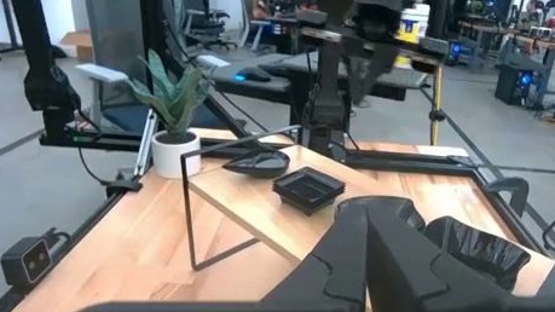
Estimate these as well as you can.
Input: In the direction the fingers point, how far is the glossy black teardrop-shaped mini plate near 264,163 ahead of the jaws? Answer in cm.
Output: around 37.6 centimeters
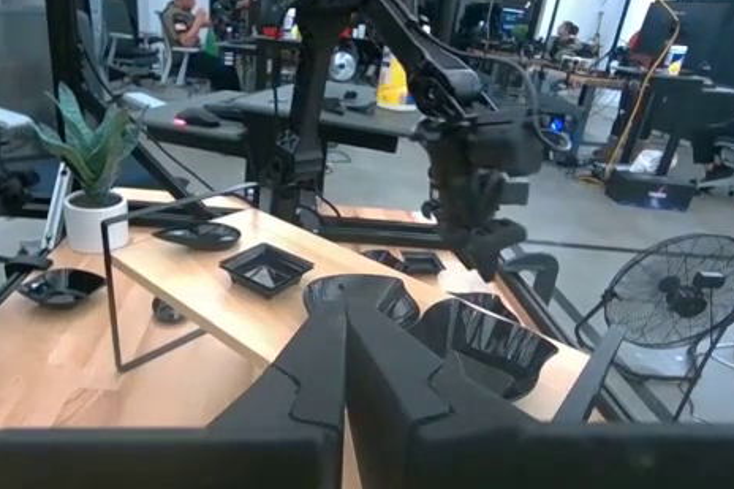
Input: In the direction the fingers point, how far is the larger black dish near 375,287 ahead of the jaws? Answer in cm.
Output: around 28.1 centimeters
